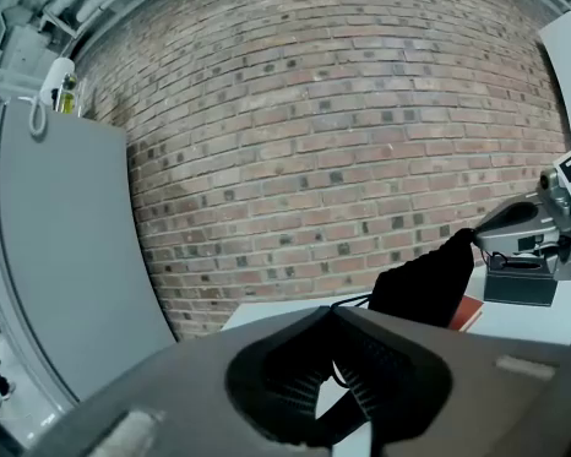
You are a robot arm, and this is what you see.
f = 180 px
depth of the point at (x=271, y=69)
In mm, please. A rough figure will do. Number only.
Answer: 510
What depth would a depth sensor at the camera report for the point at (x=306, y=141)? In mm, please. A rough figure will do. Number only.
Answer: 537
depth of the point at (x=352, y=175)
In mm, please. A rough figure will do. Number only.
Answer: 529
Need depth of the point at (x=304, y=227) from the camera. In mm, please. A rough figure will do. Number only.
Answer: 595
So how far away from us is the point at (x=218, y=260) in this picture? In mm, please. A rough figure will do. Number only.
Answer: 688
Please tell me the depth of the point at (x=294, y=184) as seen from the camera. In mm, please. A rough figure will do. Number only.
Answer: 573
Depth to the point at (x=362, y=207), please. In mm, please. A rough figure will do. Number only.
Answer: 541
